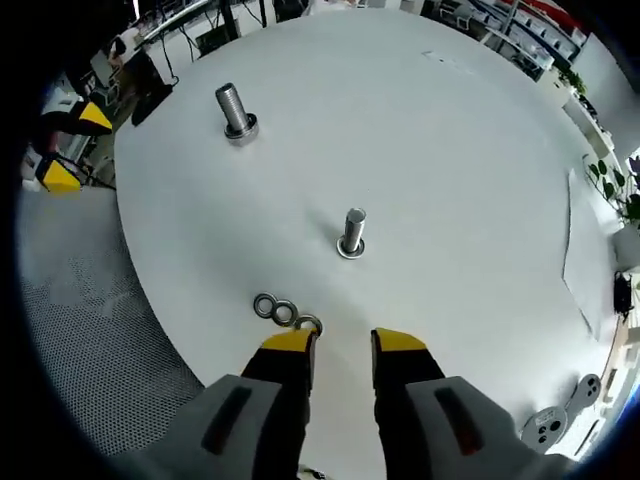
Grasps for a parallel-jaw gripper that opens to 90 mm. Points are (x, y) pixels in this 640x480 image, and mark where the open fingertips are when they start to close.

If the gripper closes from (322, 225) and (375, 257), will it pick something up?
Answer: Yes

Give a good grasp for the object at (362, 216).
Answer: [[308, 235], [392, 236]]

